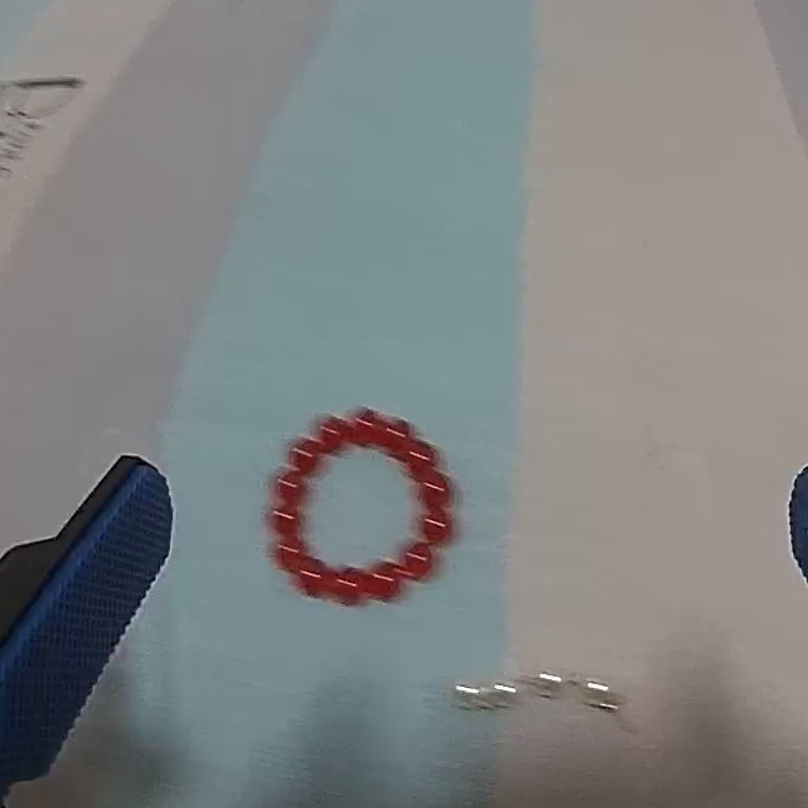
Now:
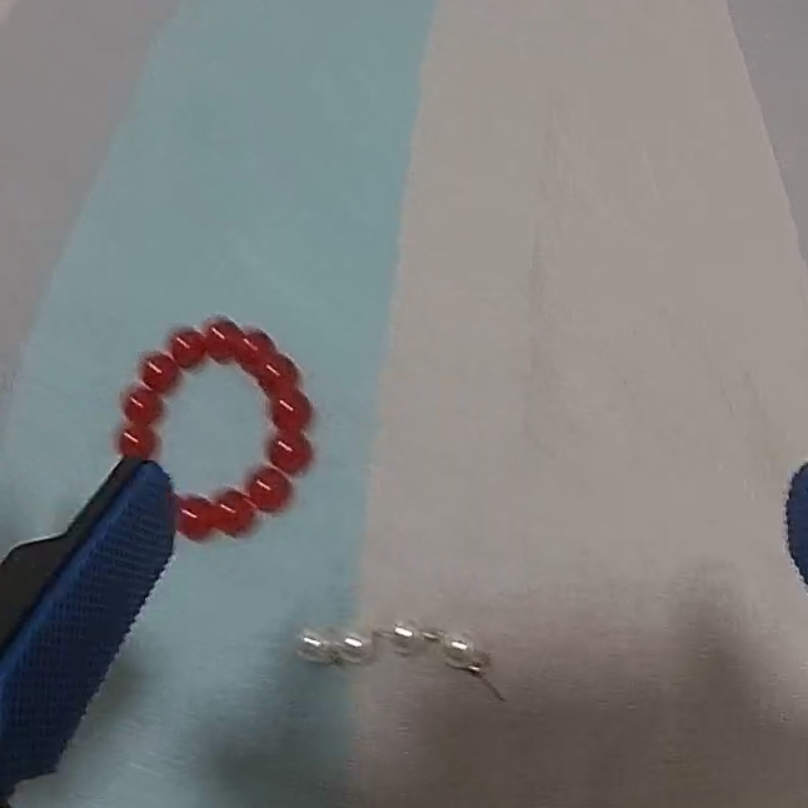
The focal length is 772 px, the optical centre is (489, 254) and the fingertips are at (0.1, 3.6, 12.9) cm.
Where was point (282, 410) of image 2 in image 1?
[427, 491]
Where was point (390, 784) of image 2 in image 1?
out of view
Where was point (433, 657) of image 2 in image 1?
[573, 698]
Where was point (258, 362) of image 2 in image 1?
[400, 447]
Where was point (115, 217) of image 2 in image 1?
[245, 308]
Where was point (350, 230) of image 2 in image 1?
[474, 326]
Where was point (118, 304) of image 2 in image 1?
[257, 391]
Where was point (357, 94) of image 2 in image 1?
[465, 194]
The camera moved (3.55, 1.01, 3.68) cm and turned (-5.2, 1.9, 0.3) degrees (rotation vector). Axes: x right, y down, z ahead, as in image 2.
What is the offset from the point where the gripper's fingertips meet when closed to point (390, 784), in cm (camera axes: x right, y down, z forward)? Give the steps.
Same point in image 1: out of view, so can't triangulate
Depth by eye ~ 17.2 cm
Right of the camera ~ -2.7 cm
Down from the camera ~ 14.4 cm
Offset = (right, down, depth) - fingertips = (-2.7, 14.4, 17.2) - (0.1, 3.6, 12.9) = (-2.8, 10.8, 4.3) cm
Between the fingers? no
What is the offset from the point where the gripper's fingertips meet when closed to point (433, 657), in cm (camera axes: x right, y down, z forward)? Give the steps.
Same point in image 1: (573, 698)
Lens distortion: too large to triangulate
Depth by eye ~ 19.2 cm
Right of the camera ~ -1.6 cm
Down from the camera ~ 11.2 cm
Offset = (right, down, depth) - fingertips = (-1.6, 11.2, 19.2) - (0.1, 3.6, 12.9) = (-1.7, 7.6, 6.3) cm
Between the fingers? no
